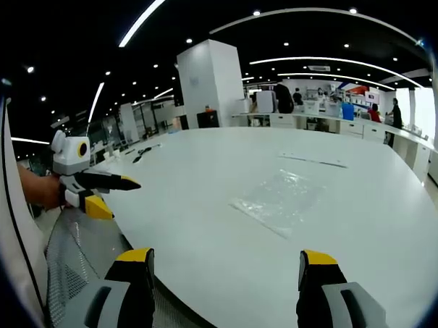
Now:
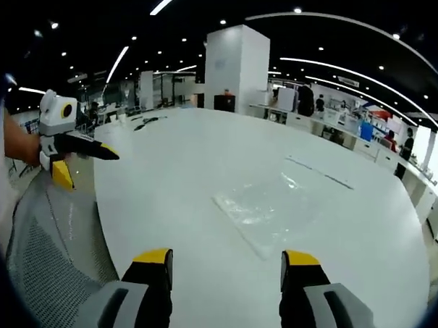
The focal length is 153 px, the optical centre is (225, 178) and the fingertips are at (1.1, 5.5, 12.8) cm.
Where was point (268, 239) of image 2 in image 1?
[286, 223]
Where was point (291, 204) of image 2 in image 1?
[296, 193]
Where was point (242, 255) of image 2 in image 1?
[270, 240]
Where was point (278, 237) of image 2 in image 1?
[294, 220]
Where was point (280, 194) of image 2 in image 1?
[284, 187]
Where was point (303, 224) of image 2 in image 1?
[311, 206]
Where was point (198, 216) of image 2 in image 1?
[223, 220]
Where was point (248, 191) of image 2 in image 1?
[256, 190]
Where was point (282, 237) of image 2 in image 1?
[298, 219]
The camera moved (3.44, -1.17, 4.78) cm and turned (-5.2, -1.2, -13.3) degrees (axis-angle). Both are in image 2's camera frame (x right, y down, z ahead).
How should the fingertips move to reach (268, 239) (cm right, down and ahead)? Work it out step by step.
In image 1: (286, 223)
Lens distortion: too large to triangulate
Depth: about 23.6 cm
Right of the camera: about 7.2 cm
Down from the camera: about 10.1 cm
From the fingertips = (right, down, depth) - fingertips = (7.2, 10.1, 23.6) - (1.1, 5.5, 12.8) = (6.1, 4.6, 10.8) cm
Is that point where the fingertips would close? no
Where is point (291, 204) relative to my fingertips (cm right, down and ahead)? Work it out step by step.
In image 1: (296, 193)
Lens distortion: small
With the camera's turn undone = (296, 193) rotated by (5.2, 1.2, 13.3) degrees = (295, 196)
Parallax in y = 196 - 204 = -8 px, too small to triangulate
Depth: about 31.1 cm
Right of the camera: about 14.3 cm
Down from the camera: about 5.6 cm
From the fingertips = (right, down, depth) - fingertips = (14.3, 5.6, 31.1) - (1.1, 5.5, 12.8) = (13.2, 0.1, 18.3) cm
Is that point where the fingertips would close? no
